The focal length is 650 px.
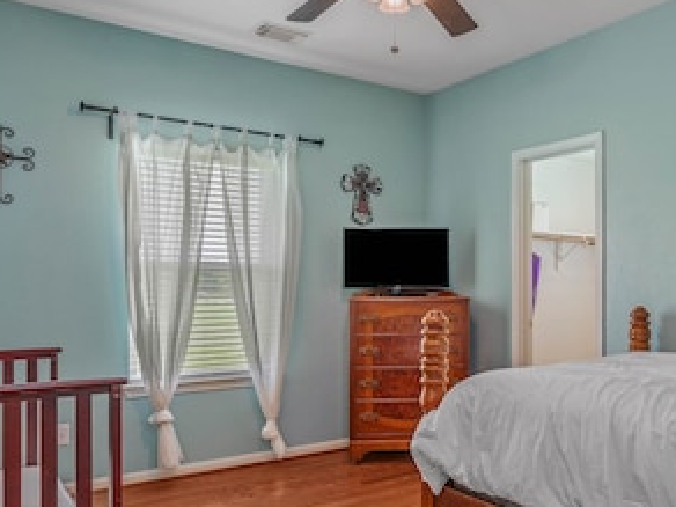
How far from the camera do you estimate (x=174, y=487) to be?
12.6 feet

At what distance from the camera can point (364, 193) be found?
15.9ft

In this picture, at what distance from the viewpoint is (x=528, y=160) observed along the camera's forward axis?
427 centimetres

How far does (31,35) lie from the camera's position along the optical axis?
393cm

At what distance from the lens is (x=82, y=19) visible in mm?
4059

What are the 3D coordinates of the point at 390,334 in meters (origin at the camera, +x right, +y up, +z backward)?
(0.37, -0.56, -4.33)

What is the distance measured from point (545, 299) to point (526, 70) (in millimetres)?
1855

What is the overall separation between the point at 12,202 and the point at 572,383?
10.2 ft

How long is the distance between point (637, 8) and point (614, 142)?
0.71 m

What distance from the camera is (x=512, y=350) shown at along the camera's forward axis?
426 centimetres

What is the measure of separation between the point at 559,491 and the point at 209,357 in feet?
9.11

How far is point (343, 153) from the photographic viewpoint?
4808mm

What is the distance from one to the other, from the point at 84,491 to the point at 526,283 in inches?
122

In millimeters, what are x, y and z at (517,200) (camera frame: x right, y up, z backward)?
(1237, 352, -4314)

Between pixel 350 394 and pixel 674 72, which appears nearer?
pixel 674 72

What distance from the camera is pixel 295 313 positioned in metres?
4.57

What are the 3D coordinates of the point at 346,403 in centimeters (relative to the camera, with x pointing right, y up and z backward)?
(9, -111, -470)

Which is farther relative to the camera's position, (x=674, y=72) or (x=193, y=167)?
(x=193, y=167)

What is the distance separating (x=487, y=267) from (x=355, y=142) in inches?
52.3

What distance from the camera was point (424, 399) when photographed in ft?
9.67

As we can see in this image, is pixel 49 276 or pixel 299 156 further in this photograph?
pixel 299 156
